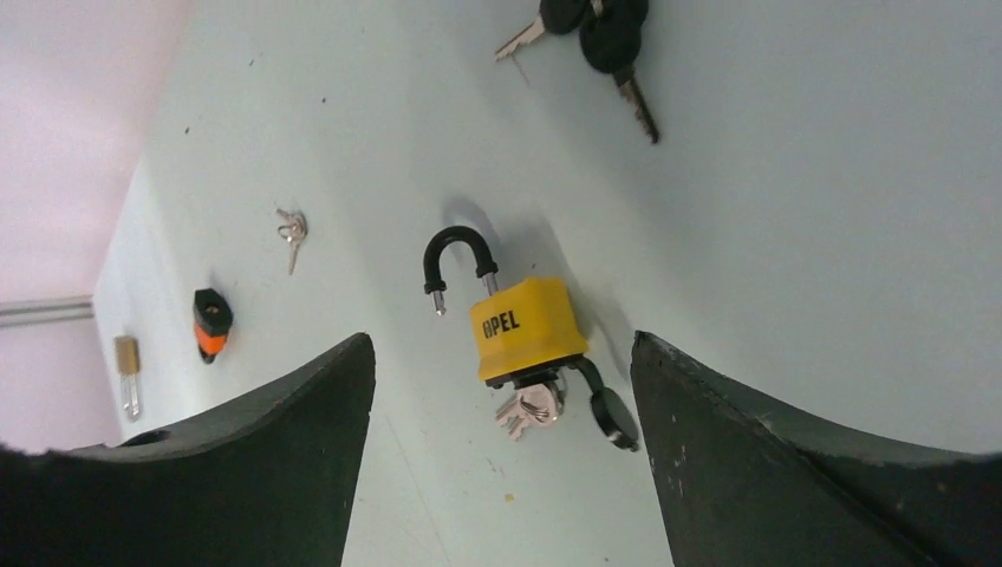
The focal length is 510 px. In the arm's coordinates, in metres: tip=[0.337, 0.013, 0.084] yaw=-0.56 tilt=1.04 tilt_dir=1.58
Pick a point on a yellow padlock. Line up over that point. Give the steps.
Yellow padlock: at (527, 324)
Where the gripper would land: (625, 320)
Offset right in the image ≈ -0.026 m
Offset up in the image ≈ -0.001 m
Image right, in the arm's axes = (cos(yaw), sin(yaw)) = (cos(-0.56), sin(-0.56)) = (0.847, -0.531)
Image up, in the arm's axes = (-sin(yaw), cos(yaw)) = (0.531, 0.847)
Move = offset right × image right + offset up × image up = -0.026 × (0.847, -0.531) + (-0.001) × (0.531, 0.847) = (-0.023, 0.013) m
Goal = tip + move = (0.337, 0.013) + (-0.023, 0.013) = (0.314, 0.026) m
Length of the move = √((-0.023)² + 0.013²) = 0.026 m
Lined up before the move (within 0.02 m)? 0.026 ≥ 0.02, so no
